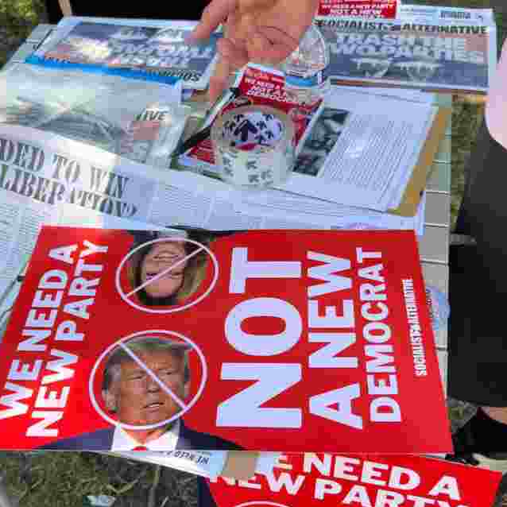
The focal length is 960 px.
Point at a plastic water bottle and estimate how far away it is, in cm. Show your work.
Location: (307, 67)
Edge pixels: (303, 103), (314, 24)
Span in the image = √((314 - 303)² + (103 - 24)²) = 80 px
Actual span ≈ 10.4 cm
Depth = focal length × actual span / span in the image = 960 × 10.4 / 80 = 124.8 cm
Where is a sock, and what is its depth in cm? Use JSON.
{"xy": [493, 434], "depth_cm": 136.4}
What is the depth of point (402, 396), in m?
0.947
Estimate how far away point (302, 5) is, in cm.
113.3
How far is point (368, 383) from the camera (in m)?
0.957
